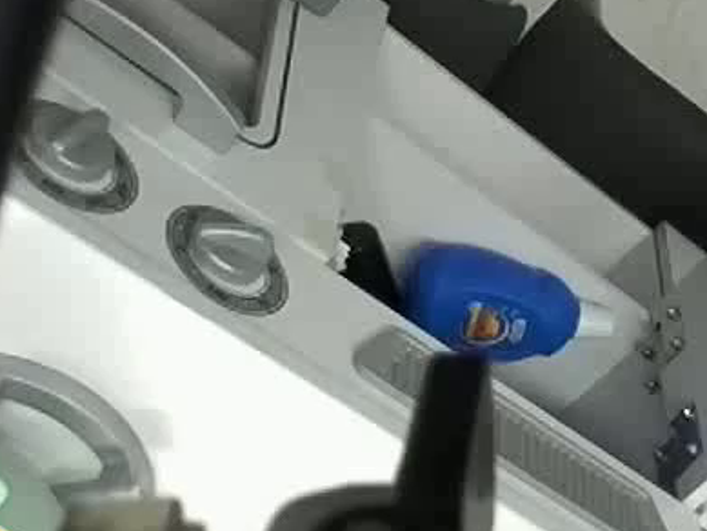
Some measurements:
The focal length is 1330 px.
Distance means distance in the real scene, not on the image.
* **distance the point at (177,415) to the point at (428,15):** 42.3 cm
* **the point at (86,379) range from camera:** 55.2 cm
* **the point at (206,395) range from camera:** 55.0 cm
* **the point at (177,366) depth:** 54.3 cm
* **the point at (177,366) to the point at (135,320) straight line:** 2.5 cm
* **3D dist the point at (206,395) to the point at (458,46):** 42.8 cm
